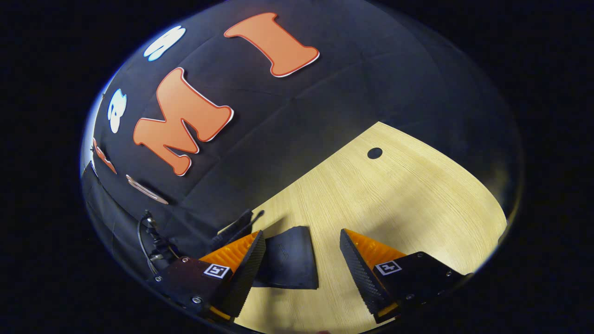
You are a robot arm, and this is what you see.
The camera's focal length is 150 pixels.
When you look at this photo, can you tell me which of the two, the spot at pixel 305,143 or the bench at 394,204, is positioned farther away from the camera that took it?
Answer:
The spot at pixel 305,143
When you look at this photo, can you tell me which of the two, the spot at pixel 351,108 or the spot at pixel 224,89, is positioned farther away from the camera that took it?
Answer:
The spot at pixel 351,108
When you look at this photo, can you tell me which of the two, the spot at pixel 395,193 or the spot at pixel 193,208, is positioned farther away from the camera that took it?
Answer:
The spot at pixel 193,208
